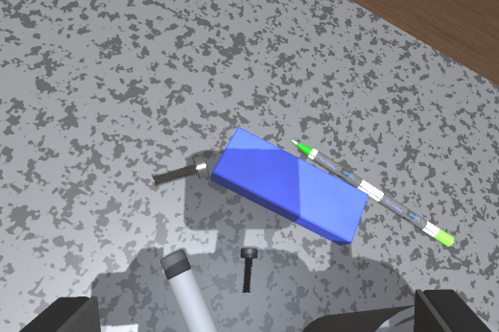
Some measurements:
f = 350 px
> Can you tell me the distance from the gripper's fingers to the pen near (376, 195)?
around 174 millimetres
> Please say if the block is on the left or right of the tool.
right
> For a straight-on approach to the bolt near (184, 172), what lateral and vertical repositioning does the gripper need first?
58 millimetres to the left, then 24 millimetres up
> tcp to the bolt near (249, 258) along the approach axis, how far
around 112 millimetres
